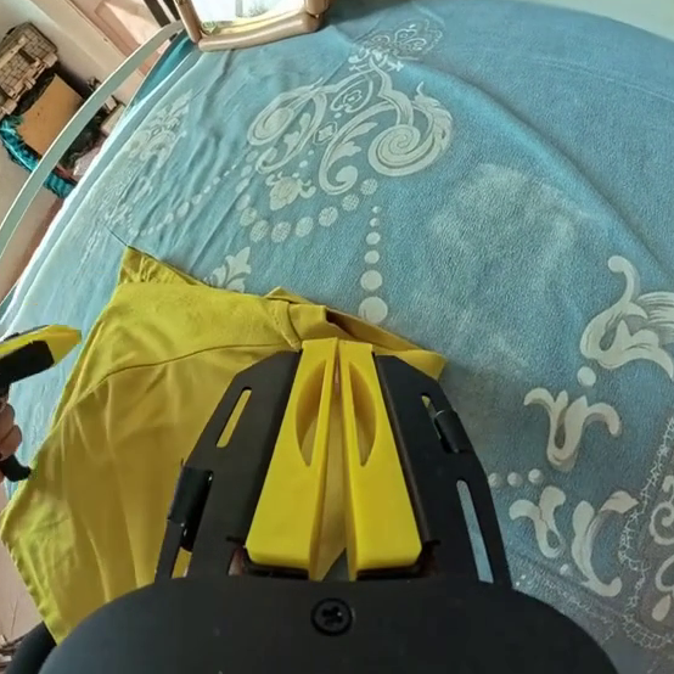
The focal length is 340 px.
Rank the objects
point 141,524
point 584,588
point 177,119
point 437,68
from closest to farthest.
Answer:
point 584,588
point 141,524
point 437,68
point 177,119

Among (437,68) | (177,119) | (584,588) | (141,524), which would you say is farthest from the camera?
(177,119)

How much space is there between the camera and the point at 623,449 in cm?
15.8

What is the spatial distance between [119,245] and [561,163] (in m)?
0.56

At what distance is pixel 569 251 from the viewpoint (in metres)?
0.21

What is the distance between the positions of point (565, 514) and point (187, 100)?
2.670ft

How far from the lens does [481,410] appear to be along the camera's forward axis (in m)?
0.20

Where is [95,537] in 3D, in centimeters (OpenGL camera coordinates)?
(-24.1, -19.6, -25.1)

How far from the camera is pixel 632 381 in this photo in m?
0.17

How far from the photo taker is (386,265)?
0.864ft

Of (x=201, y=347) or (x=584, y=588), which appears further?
(x=201, y=347)

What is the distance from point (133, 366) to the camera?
298 mm

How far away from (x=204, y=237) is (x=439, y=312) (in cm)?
27.4

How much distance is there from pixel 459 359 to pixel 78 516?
39.6 cm

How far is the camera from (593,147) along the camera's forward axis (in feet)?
0.72

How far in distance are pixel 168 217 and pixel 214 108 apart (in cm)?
23.1

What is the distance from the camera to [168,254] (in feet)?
1.25

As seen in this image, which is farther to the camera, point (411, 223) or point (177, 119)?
point (177, 119)

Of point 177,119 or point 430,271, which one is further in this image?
point 177,119

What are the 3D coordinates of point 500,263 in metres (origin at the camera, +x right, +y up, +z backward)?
(0.118, 0.054, -0.228)

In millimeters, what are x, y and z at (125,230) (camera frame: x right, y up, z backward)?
(-324, 167, -455)

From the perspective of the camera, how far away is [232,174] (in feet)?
1.27

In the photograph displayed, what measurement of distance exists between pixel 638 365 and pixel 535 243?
0.366 feet
